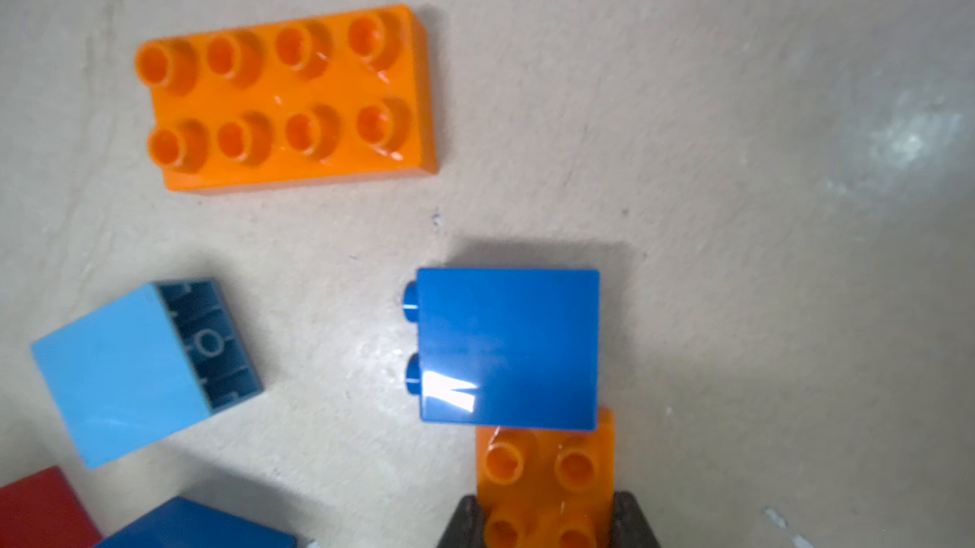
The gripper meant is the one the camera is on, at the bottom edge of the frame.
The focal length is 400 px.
forward distance from fingertips along the approach axis to the light blue brick at pixel (126,370): 1.4 cm.
the long orange brick at pixel (543,536) fingertip range: 0.7 cm.
required lateral move for the light blue brick at pixel (126,370): Left.
wrist cam up-down from the gripper's centerline to the light blue brick at pixel (126,370): Up: 3.2 cm.
